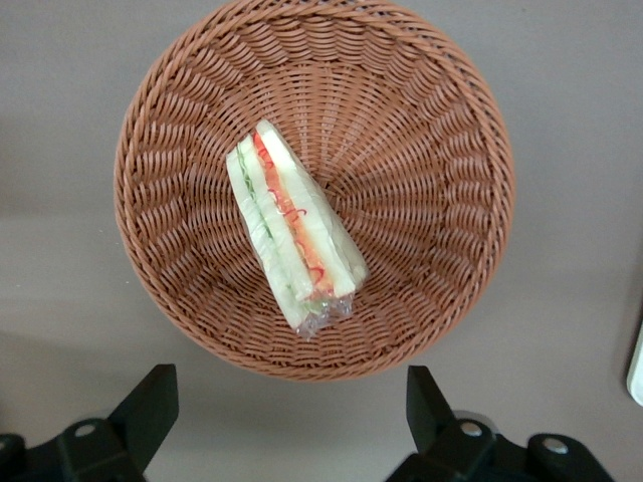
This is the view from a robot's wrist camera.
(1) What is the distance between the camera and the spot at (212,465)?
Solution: Around 17.1 inches.
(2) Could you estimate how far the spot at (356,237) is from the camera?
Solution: Around 13.2 inches.
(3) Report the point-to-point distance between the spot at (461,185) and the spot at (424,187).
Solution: Around 1.1 inches.
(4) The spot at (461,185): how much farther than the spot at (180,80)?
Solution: Around 1.6 inches.
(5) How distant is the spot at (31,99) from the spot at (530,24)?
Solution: Around 15.6 inches.
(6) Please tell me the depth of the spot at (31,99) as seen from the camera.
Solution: Around 12.3 inches.
